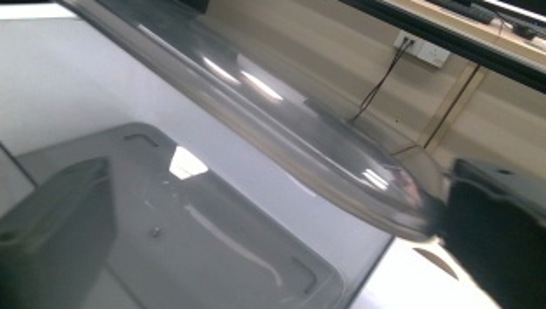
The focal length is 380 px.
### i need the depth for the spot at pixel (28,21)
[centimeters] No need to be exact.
~21 centimeters

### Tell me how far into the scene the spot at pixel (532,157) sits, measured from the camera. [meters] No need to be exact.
~1.25 meters

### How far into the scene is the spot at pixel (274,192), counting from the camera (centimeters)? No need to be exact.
~29 centimeters

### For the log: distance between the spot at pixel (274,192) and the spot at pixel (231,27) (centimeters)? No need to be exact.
~147 centimeters

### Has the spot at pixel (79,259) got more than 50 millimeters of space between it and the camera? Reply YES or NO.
YES

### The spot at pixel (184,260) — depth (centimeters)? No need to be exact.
~23 centimeters

